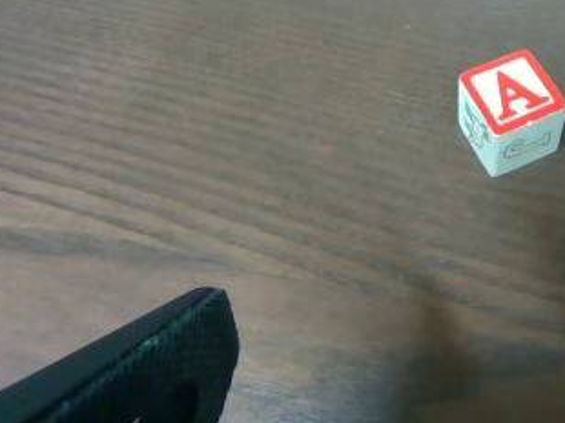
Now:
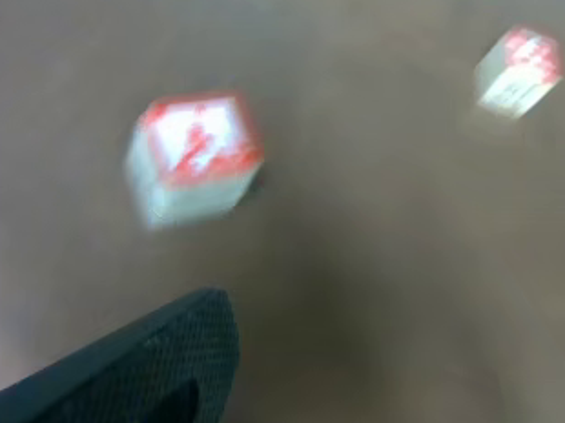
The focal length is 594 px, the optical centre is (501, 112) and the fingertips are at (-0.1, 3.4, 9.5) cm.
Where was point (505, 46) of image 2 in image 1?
out of view
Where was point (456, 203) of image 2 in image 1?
out of view
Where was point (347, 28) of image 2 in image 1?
out of view
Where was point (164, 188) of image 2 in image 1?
[494, 139]
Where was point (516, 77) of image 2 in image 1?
out of view
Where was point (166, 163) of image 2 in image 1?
[489, 116]
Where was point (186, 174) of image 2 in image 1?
[508, 123]
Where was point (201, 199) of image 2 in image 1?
[526, 145]
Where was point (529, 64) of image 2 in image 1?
out of view
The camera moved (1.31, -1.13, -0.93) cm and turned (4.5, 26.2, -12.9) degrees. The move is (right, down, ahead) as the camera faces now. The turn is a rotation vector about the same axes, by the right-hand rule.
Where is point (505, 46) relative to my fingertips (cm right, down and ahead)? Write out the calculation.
In image 1: out of view, so can't triangulate
Depth by eye ≈ 32.9 cm
Right of the camera = (x − centre x) × depth ÷ focal length = (505 − 501) × 32.9 ÷ 594 = 0.2 cm
Down from the camera = (y − centre y) × depth ÷ focal length = (46 − 112) × 32.9 ÷ 594 = -3.7 cm
Offset = (right, down, depth) − fingertips = (0.2, -3.7, 32.9) − (-0.1, 3.4, 9.5) = (0.3, -7.1, 23.4) cm
If I closed now, would that point be between the fingertips? no
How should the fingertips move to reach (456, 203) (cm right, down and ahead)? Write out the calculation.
In image 1: out of view, so can't triangulate
Depth by eye ≈ 28.5 cm
Right of the camera = (x − centre x) × depth ÷ focal length = (456 − 501) × 28.5 ÷ 594 = -2.2 cm
Down from the camera = (y − centre y) × depth ÷ focal length = (203 − 112) × 28.5 ÷ 594 = 4.4 cm
Offset = (right, down, depth) − fingertips = (-2.2, 4.4, 28.5) − (-0.1, 3.4, 9.5) = (-2.1, 1.0, 19.0) cm
If I closed now, would that point be between the fingertips? no
